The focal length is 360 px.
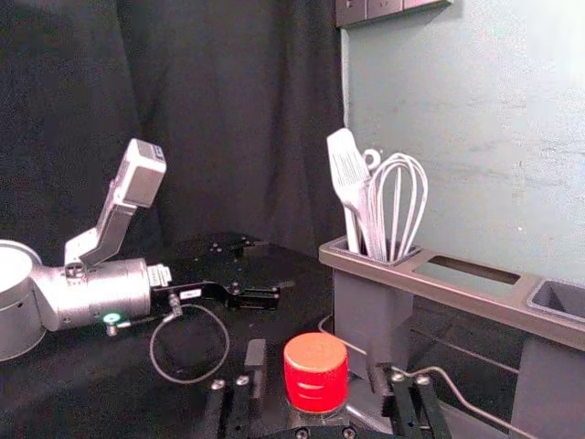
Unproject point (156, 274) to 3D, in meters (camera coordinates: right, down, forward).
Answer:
(-0.136, 0.055, 0.362)

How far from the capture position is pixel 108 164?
69.1cm

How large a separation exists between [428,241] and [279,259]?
37.8 centimetres

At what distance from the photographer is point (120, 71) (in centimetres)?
65.7

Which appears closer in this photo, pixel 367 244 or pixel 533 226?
pixel 367 244

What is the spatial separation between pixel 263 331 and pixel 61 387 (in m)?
0.233

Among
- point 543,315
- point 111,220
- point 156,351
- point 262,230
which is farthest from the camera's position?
point 262,230

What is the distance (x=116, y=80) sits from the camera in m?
0.660

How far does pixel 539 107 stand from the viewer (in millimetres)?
646

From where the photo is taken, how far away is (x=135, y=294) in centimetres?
33.6

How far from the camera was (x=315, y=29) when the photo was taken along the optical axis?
83.8 cm

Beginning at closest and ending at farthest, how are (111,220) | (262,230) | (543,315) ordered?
(543,315) → (111,220) → (262,230)

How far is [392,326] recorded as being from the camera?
297mm

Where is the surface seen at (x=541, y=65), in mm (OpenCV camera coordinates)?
(441, -274, 630)

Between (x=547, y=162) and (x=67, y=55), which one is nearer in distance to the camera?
(x=67, y=55)

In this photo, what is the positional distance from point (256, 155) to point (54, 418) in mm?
645

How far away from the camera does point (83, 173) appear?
673 millimetres

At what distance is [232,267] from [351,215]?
153 millimetres

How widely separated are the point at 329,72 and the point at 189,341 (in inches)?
27.28

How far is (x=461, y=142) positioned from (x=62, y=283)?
74.4 centimetres

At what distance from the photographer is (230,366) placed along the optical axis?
0.411 m

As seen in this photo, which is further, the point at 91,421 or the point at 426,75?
the point at 426,75

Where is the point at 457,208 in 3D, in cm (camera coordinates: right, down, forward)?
(36.7, -2.7, 79.4)
